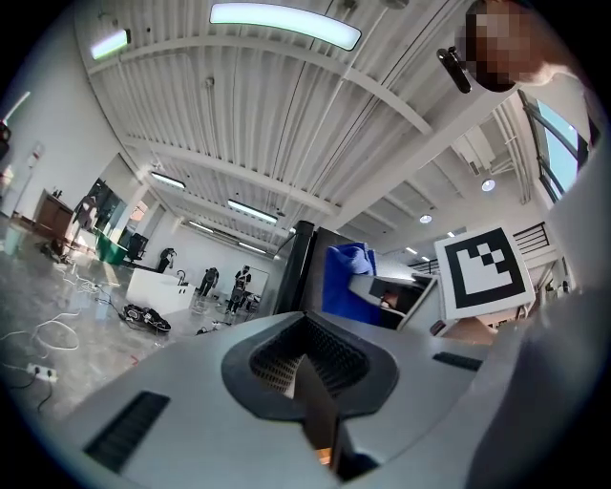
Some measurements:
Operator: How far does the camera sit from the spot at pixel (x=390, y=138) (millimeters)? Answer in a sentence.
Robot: The spot at pixel (x=390, y=138) appears at a camera distance of 1361 mm.
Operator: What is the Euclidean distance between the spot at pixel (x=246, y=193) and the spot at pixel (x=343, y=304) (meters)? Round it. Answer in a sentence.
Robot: The vector from the spot at pixel (x=246, y=193) to the spot at pixel (x=343, y=304) has a length of 3.51 m.
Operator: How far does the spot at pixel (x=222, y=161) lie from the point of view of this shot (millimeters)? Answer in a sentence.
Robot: The distance between the lens and the spot at pixel (x=222, y=161) is 2311 mm.
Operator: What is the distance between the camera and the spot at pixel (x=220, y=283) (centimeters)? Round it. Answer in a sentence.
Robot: The spot at pixel (x=220, y=283) appears at a camera distance of 439 cm.
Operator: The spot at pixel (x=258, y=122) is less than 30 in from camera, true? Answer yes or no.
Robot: no
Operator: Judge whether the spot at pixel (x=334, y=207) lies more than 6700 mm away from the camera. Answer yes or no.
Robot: no
